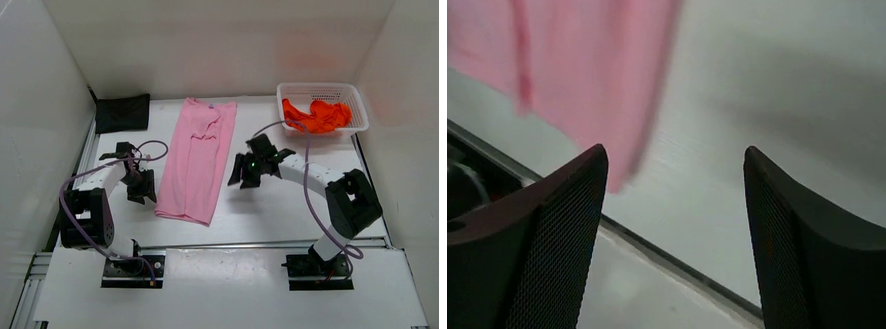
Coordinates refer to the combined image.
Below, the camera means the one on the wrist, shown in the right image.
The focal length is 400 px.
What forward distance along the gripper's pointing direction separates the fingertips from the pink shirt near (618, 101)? Roughly 8.9cm.
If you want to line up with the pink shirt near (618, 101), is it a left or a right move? Left.
